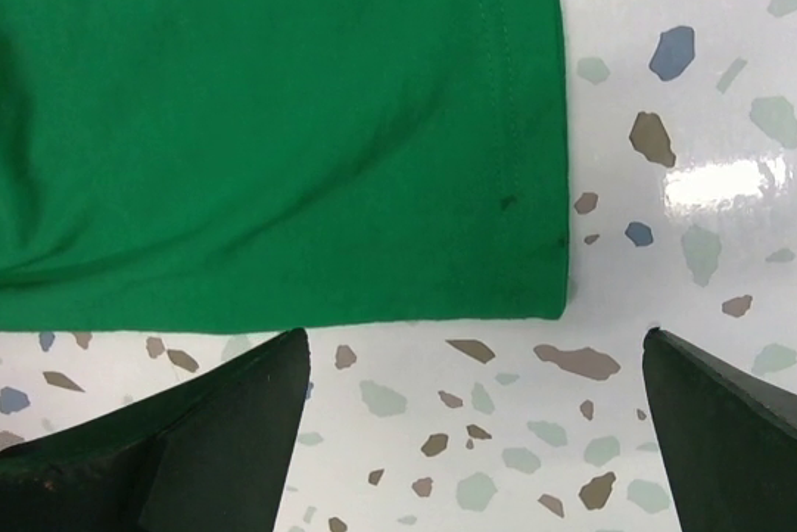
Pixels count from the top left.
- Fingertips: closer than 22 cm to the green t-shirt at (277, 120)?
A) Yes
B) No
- A)
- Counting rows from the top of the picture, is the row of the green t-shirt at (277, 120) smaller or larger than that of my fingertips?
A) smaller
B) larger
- A)
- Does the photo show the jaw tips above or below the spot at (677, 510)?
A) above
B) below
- A)
